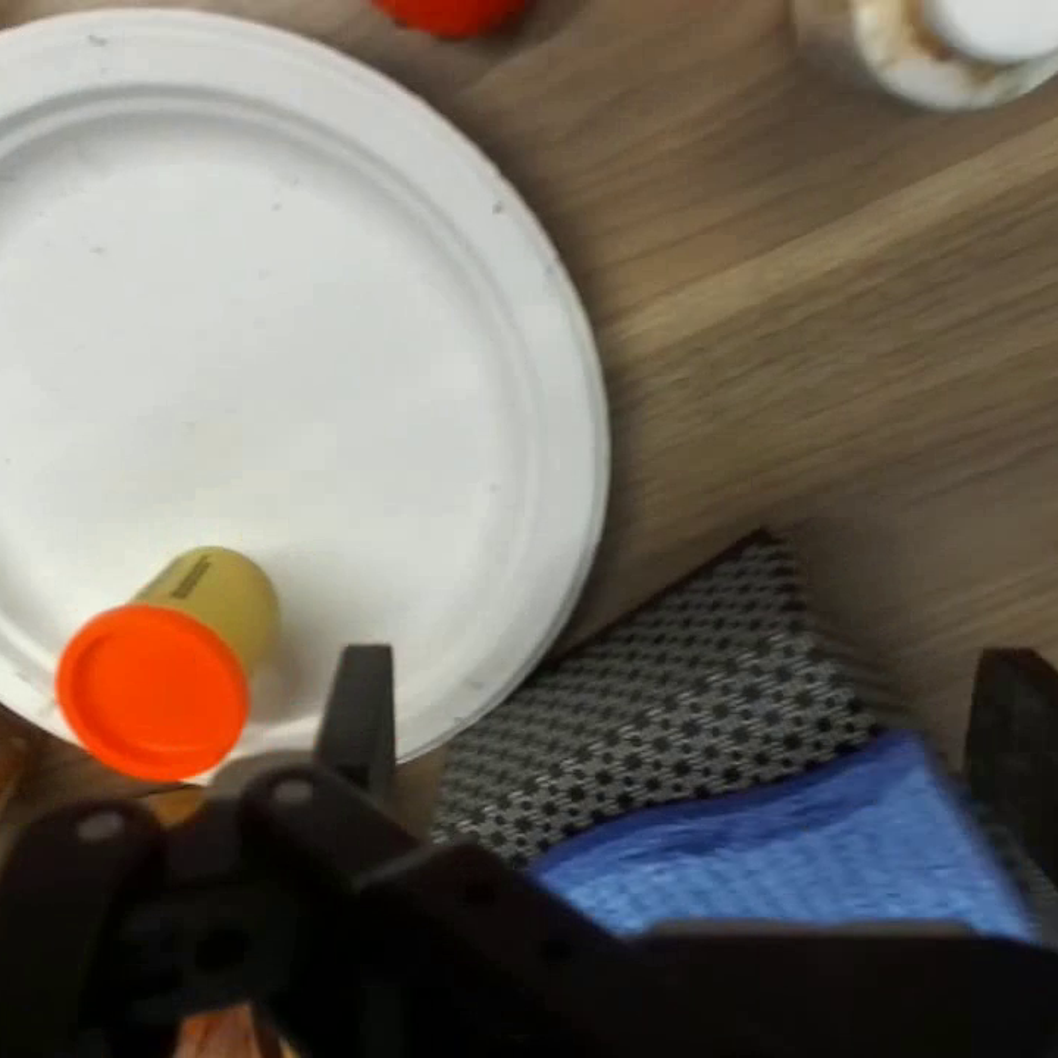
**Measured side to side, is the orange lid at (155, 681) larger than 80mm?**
no

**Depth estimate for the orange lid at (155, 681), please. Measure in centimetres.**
about 27.7cm

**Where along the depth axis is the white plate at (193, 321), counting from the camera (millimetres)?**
about 291mm

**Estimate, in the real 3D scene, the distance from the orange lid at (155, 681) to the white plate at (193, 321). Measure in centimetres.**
about 9.7cm

